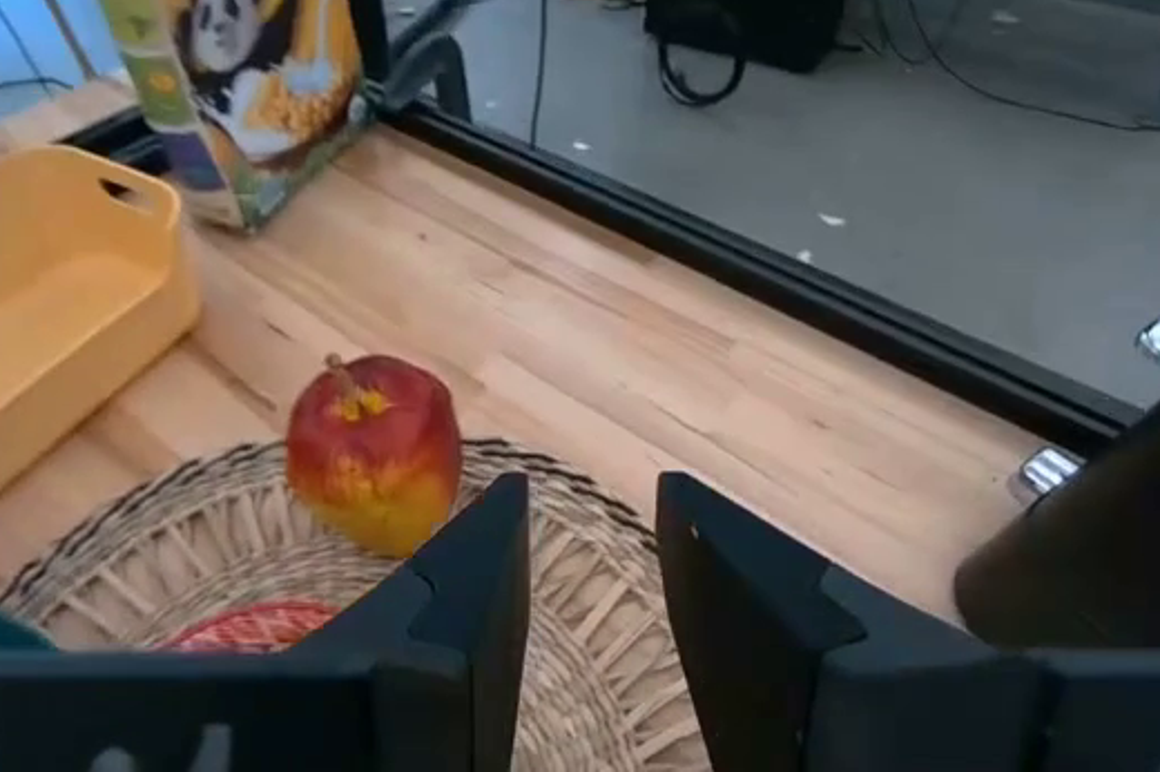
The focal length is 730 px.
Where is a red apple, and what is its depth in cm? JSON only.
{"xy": [371, 451], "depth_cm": 28.0}
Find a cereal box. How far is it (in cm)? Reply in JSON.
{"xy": [237, 81], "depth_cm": 44.5}
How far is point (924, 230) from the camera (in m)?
1.814
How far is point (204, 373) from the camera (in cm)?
41.7
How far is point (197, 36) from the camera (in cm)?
40.7
